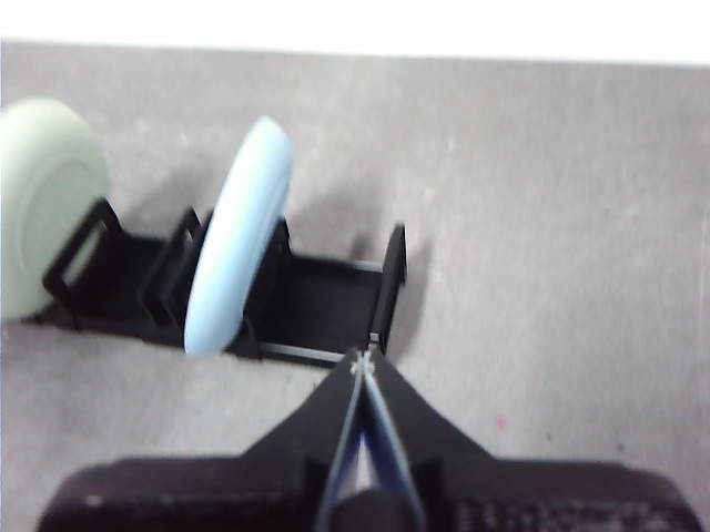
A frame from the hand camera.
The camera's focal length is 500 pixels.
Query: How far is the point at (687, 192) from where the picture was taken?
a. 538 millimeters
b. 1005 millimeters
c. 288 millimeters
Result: a
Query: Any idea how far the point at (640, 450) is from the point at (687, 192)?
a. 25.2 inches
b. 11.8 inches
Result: b
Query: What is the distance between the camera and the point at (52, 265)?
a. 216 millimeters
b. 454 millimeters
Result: b
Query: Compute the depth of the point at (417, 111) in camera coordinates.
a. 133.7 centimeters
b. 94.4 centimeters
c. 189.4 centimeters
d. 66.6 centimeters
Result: d
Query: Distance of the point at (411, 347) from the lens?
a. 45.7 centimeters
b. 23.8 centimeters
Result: a
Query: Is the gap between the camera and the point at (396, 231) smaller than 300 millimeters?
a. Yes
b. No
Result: b
